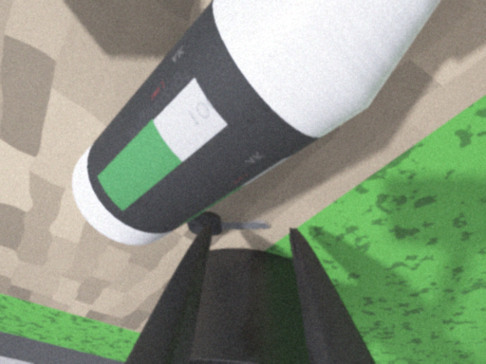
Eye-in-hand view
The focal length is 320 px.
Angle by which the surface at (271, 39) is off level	29°
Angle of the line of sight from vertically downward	46°
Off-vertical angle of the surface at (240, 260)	11°
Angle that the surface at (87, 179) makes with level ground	53°
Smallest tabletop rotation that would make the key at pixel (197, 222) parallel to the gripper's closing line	4°
